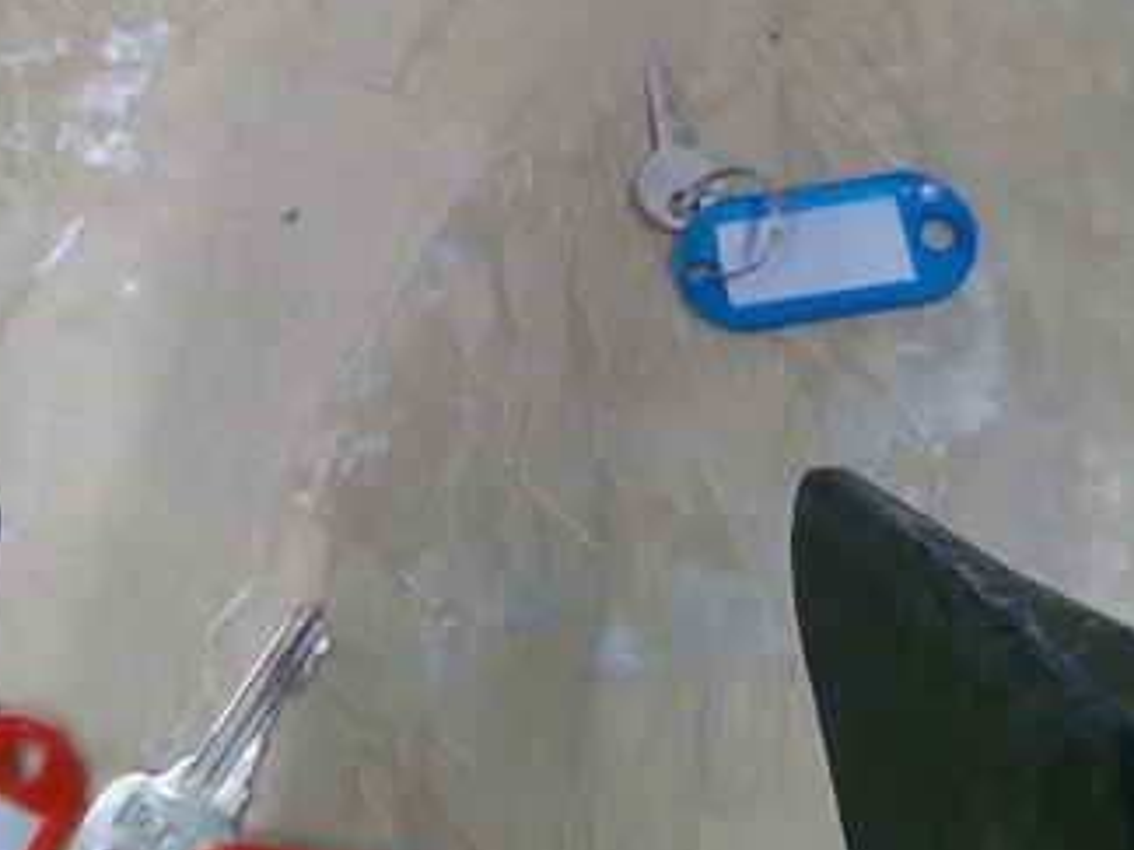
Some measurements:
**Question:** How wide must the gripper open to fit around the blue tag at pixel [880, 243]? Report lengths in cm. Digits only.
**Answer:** 2.2

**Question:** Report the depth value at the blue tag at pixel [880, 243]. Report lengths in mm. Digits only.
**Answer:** 219

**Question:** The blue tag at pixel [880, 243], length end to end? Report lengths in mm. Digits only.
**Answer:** 49

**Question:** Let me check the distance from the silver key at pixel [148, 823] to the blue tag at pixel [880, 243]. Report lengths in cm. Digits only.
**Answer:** 14.3

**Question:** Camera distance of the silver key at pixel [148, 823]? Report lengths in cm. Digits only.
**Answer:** 19.7

